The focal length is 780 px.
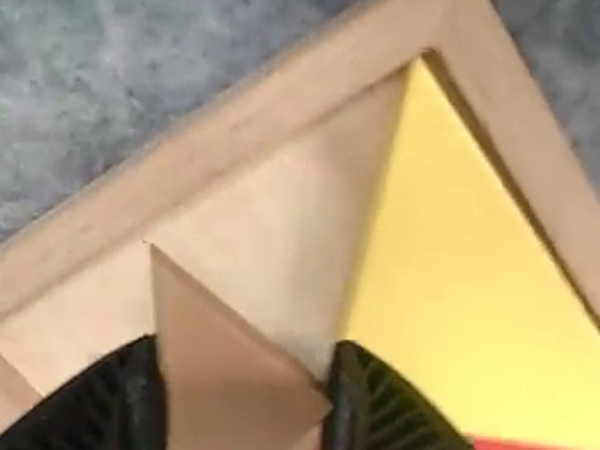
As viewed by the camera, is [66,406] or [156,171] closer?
[66,406]

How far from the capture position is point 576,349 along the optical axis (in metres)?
0.158

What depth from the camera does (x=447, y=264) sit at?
0.480 feet

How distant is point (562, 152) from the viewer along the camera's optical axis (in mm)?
139

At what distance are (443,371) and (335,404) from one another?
0.044 meters

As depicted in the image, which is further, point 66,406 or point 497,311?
point 497,311

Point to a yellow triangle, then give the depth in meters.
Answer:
(476, 302), 0.151 meters

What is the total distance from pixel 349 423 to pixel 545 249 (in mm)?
55

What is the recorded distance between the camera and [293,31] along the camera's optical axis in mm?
132

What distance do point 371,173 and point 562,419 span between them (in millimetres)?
68

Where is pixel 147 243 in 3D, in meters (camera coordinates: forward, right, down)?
(0.145, -0.029, 0.004)

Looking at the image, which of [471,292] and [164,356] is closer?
[164,356]

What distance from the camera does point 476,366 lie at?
0.517 feet

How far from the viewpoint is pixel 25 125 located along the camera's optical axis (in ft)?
0.446

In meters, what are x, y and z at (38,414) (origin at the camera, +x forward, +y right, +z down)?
(0.101, -0.035, 0.025)

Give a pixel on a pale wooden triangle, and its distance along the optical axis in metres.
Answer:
[223,433], 0.120 metres

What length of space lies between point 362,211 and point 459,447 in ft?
0.173

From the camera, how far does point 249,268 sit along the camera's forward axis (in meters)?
0.150

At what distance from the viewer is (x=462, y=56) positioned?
0.129 metres
